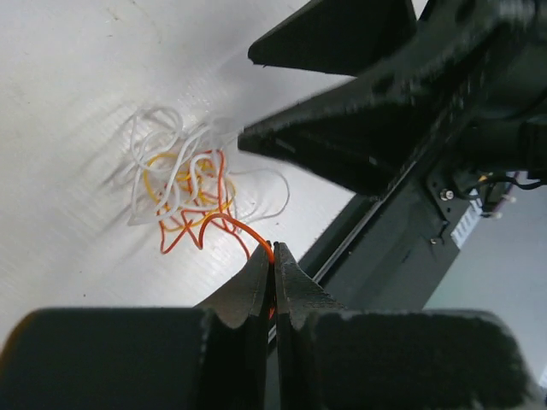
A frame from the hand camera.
Q1. What's the distance from my viewpoint to the spot at pixel (487, 255)? A rough figure will do.
A1. about 448 mm

Q2. whats closer to the camera the spot at pixel (304, 153) or the spot at pixel (516, 138)
A2. the spot at pixel (304, 153)

Q3. How far from the camera would you say the spot at pixel (329, 149) is? A rough figure will do.
A3. about 157 mm

Q4. How far apart, point to point, are the spot at pixel (108, 280) and the spot at pixel (304, 153)? A rough figure will do.
A4. about 163 mm

Q5. Along the viewing direction, how far away is the spot at pixel (29, 173)? A rough figure will do.
A5. about 201 mm

Q6. 94 mm: is the spot at pixel (108, 280) farther than that from the camera? Yes or no?
A6. yes

Q7. Looking at this photo, what's the depth of the spot at pixel (19, 201)? A rough figure will do.
A7. about 200 mm

